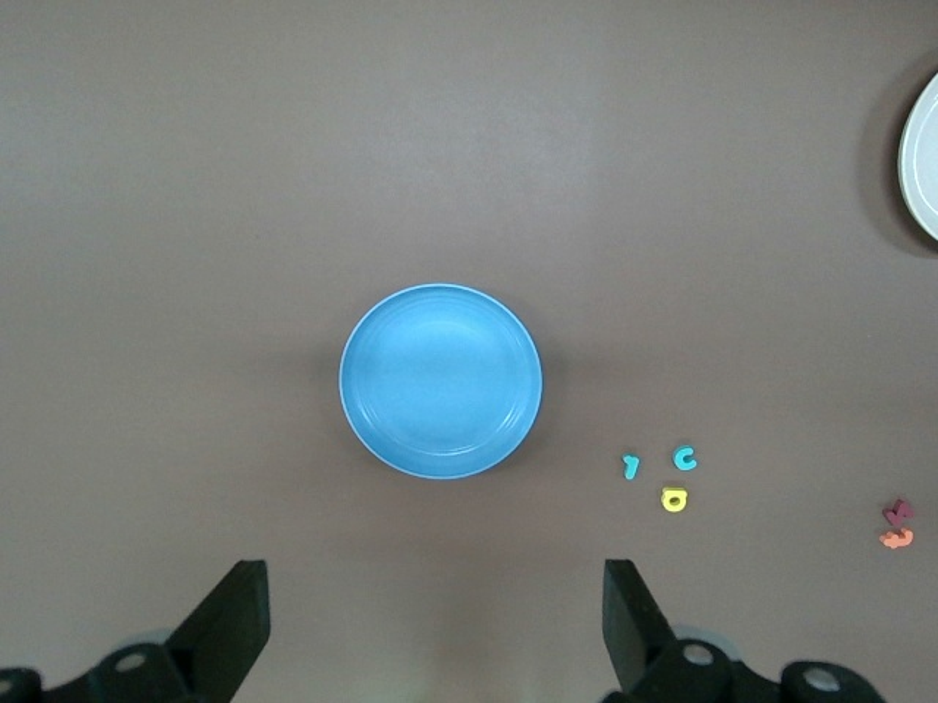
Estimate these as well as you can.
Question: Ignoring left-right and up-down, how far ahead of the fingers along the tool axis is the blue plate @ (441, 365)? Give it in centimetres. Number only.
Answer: 41.2

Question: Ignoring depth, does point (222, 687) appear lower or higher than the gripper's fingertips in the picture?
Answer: lower

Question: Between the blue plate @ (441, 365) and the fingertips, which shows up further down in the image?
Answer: the fingertips

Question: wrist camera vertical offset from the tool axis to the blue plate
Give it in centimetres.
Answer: up: 1.9

